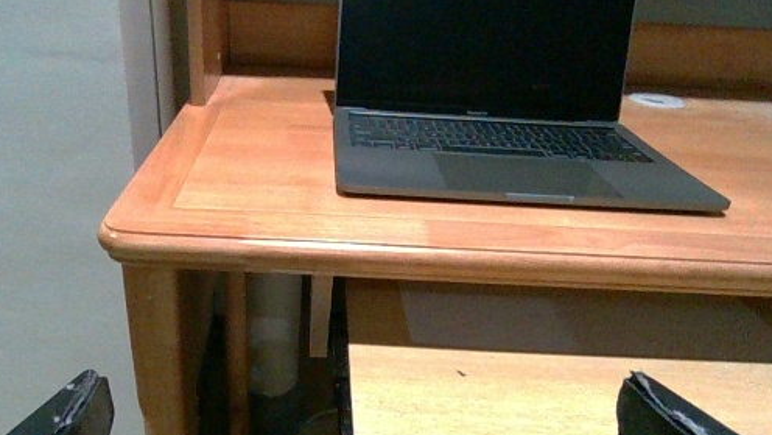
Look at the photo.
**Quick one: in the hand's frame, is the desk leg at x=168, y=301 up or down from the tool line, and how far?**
Down 17.0 cm.

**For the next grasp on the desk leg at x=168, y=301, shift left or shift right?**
Left.

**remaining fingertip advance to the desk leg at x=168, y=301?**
28.9 cm.

